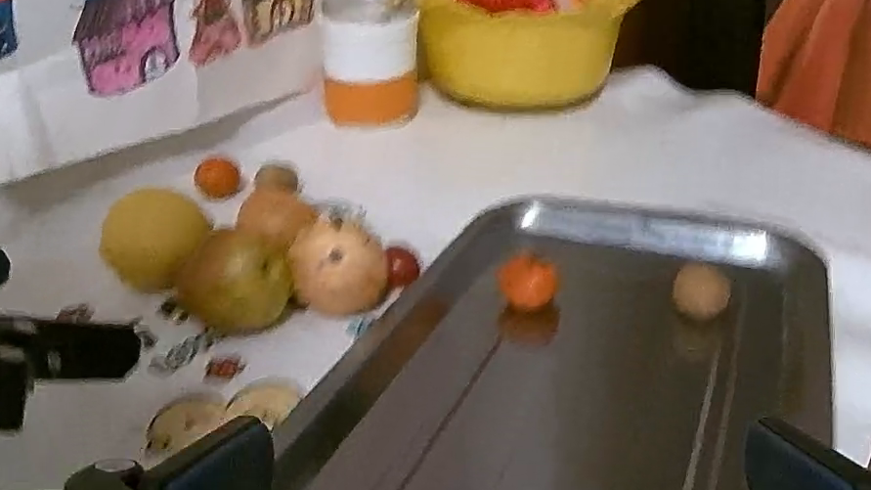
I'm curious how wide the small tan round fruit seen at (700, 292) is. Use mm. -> About 29 mm
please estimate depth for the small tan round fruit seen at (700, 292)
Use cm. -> About 34.8 cm
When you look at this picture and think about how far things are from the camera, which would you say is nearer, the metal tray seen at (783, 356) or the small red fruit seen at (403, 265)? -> The metal tray
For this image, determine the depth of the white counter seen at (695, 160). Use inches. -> About 21.8 in
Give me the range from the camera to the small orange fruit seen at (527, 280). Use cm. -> About 35.9 cm
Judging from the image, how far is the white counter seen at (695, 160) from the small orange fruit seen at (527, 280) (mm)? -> About 252 mm
